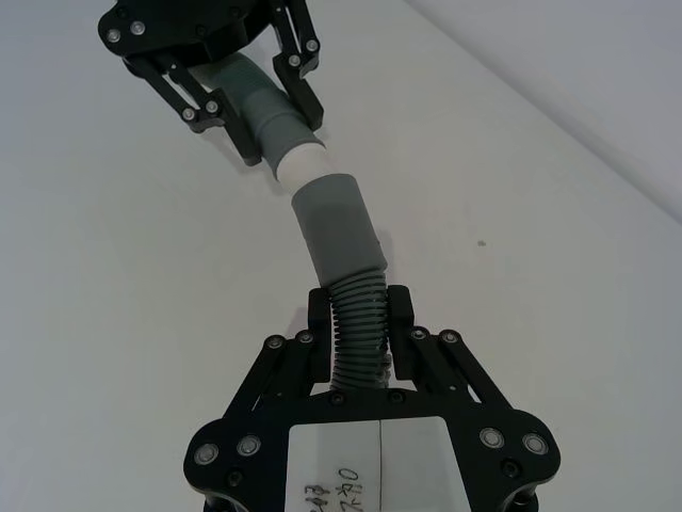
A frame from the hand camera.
How far apart, point to point, are the corrugated pipe @ (357,325) and the plain grey cuff @ (336,229) (cm)? -> 3.8 cm
The plain grey cuff @ (336,229): less than 20 cm from camera? -> Yes
depth from camera for the spot at pixel (526,255)
Use cm. -> 26.7 cm
Tell me how far it is between the spot at pixel (292,62) and the spot at pixel (127,213). Use cm. -> 16.1 cm
